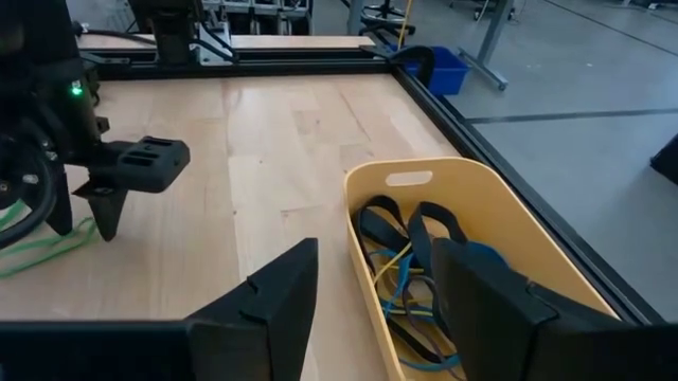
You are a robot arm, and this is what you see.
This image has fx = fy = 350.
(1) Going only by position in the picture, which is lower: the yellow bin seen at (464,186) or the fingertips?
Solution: The fingertips
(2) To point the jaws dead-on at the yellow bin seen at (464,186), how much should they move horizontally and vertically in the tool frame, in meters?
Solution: Right: 0.106 m / down: 0.053 m
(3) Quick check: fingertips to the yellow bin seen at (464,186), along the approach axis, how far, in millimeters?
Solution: 212 mm
